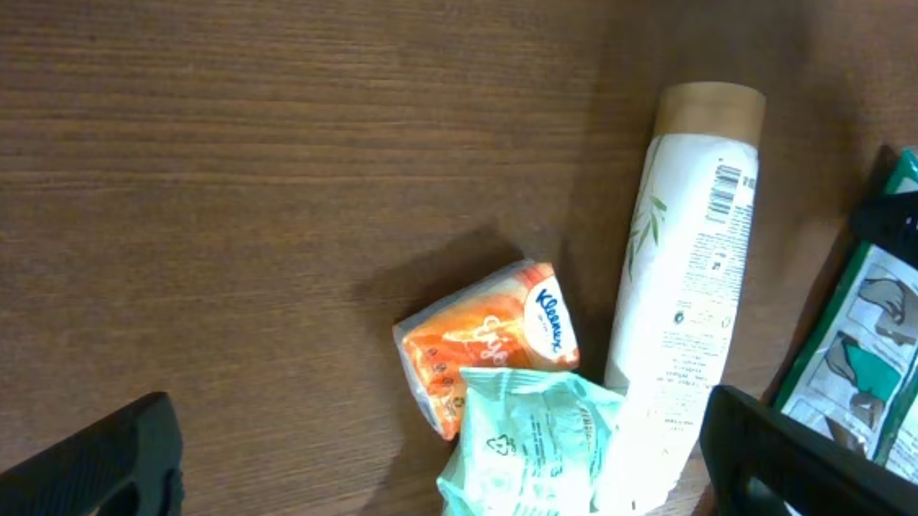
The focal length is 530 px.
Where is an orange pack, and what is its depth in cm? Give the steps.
Pixel: (499, 325)
Edges: (412, 387), (566, 308)
Span in pixels = √((566 − 412)² + (387 − 308)²) = 173 px
Real span ≈ 7.6 cm
Depth = focal length × real span ÷ span in pixels = 530 × 7.6 ÷ 173 = 23.3 cm
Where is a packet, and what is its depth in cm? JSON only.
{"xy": [525, 467], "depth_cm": 21.3}
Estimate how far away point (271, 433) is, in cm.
22.5
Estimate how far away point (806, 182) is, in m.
0.322
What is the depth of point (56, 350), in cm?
20.0
